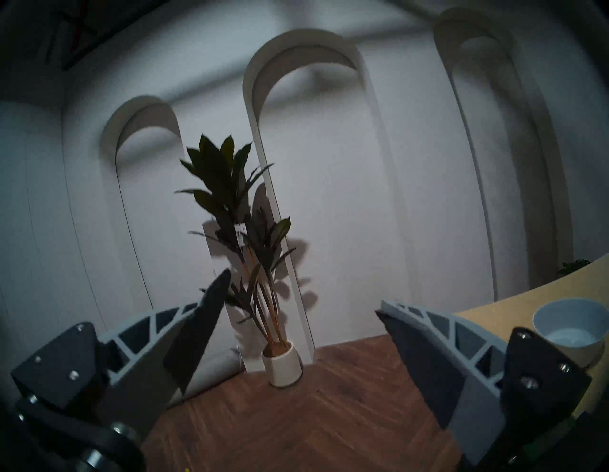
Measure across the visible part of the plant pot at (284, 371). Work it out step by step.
Physical size ≈ 21.6 cm
Edges: (265, 370), (299, 360)
Size in pixels = √((299 − 265)² + (370 − 360)²) = 35 px
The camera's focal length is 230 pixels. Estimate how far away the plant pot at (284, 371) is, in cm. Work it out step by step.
Depth = focal length × physical size / size in pixels = 230 × 21.6 / 35 = 141.9 cm
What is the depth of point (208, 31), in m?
1.38
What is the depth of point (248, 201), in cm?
146.9
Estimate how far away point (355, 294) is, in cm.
165.9
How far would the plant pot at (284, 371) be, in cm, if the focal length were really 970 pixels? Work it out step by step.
Depth = focal length × physical size / size in pixels = 970 × 21.6 / 35 = 598.6 cm
